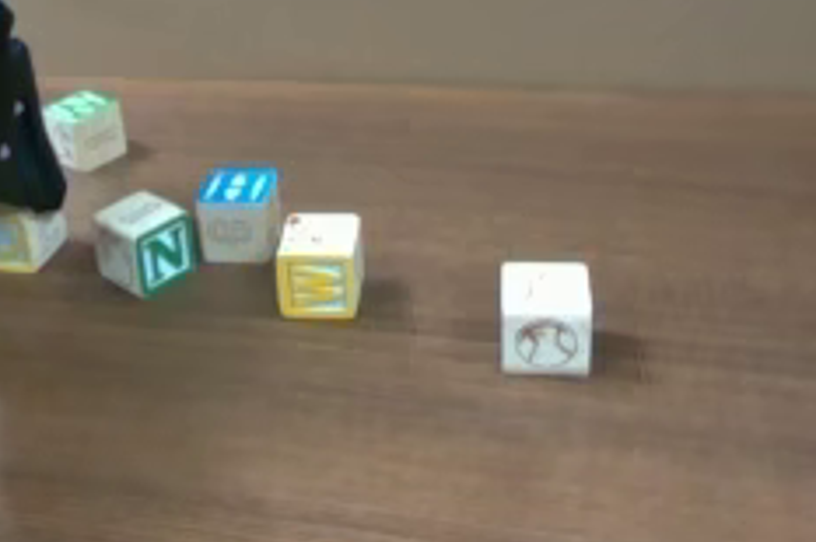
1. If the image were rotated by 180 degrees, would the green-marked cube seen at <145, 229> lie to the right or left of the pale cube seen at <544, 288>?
Right
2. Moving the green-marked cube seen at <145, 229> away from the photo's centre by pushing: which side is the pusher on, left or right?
Right
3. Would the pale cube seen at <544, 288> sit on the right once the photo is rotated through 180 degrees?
No
